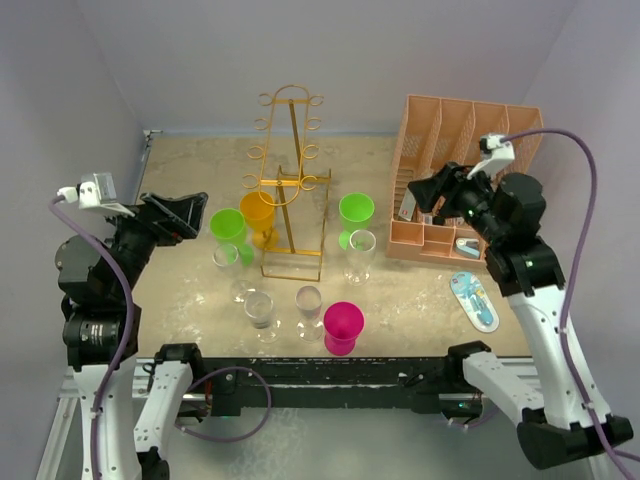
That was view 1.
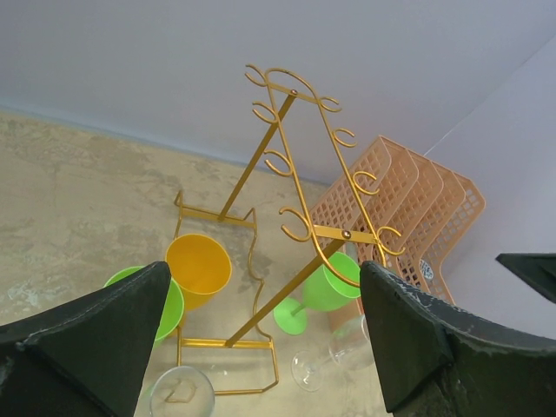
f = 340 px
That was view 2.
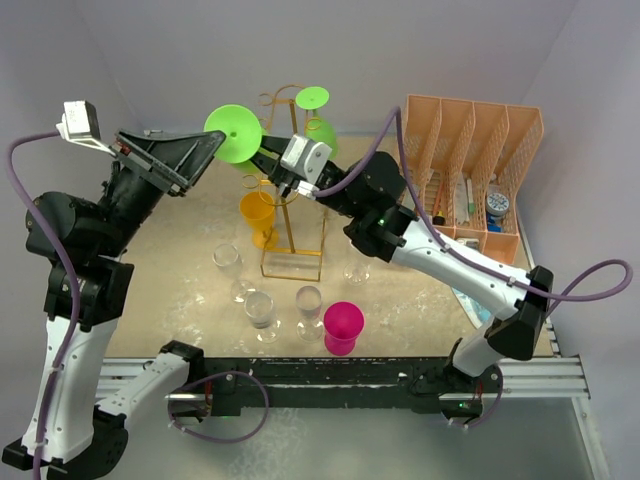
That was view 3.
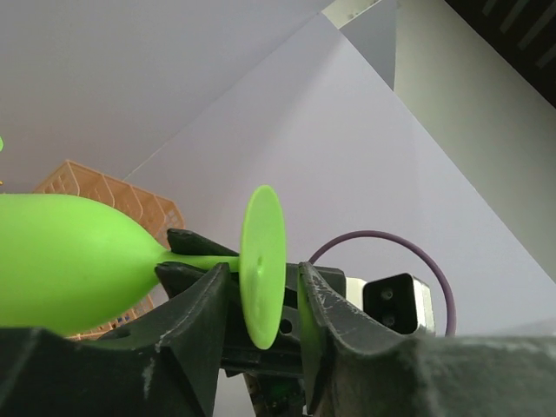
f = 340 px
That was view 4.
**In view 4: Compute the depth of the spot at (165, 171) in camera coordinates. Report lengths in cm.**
101.5 centimetres

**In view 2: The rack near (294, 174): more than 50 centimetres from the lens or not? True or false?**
false

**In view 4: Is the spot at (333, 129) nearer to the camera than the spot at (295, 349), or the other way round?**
the spot at (295, 349)

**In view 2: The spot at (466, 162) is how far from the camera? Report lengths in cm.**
93.6 centimetres

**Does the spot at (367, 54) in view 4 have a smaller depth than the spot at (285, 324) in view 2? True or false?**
false

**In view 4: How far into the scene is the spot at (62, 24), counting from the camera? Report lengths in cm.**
57.5 centimetres

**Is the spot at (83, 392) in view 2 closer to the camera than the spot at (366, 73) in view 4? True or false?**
true

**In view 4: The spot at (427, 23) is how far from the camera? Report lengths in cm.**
212.7 centimetres

